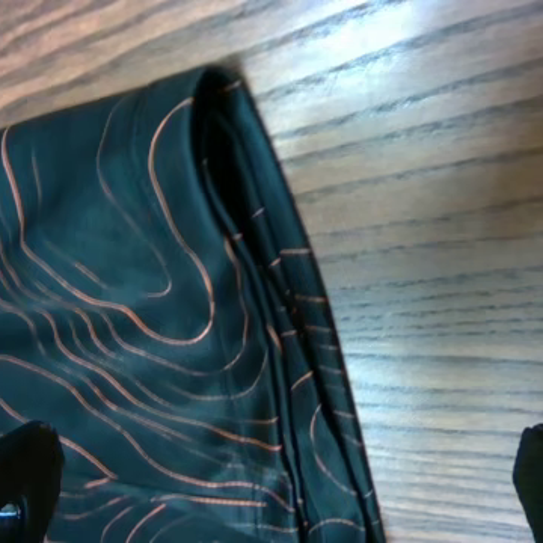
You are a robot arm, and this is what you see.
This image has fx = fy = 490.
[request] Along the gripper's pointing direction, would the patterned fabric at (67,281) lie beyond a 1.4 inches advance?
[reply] Yes.
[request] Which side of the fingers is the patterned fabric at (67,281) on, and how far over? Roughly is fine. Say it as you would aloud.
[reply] Left by three inches.
